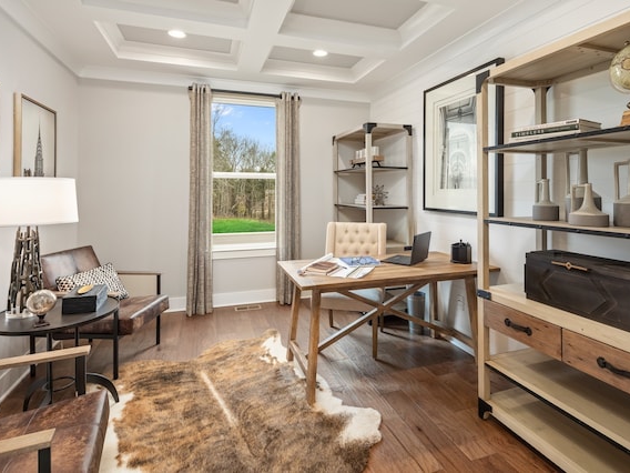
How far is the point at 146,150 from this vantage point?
4121 mm

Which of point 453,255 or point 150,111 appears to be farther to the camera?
point 150,111

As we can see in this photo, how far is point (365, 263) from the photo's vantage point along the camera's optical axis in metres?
2.78

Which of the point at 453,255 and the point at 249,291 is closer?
the point at 453,255

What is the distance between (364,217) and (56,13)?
3497mm

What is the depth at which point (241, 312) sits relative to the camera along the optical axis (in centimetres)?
423

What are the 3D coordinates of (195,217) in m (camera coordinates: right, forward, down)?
(-1.32, 4.15, -0.21)

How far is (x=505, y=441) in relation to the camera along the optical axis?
77.0 inches

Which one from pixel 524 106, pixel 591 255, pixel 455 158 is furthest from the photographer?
pixel 455 158

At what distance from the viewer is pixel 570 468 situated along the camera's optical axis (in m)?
1.65

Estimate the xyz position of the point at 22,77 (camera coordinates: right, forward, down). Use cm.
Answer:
(-210, 272, -115)

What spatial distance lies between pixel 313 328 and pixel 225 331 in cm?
162

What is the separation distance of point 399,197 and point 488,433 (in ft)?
8.59

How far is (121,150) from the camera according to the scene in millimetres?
4047

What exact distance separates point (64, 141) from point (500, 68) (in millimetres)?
3736

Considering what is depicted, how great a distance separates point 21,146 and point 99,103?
1.48 metres

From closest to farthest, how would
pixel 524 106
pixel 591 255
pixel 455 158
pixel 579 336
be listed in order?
pixel 579 336, pixel 591 255, pixel 524 106, pixel 455 158

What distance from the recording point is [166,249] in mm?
4234

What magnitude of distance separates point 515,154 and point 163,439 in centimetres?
287

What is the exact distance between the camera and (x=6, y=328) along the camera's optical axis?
206 centimetres

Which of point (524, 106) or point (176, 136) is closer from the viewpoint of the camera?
point (524, 106)

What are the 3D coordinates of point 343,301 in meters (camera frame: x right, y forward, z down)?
(0.25, 3.27, 0.57)

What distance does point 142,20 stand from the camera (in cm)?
279
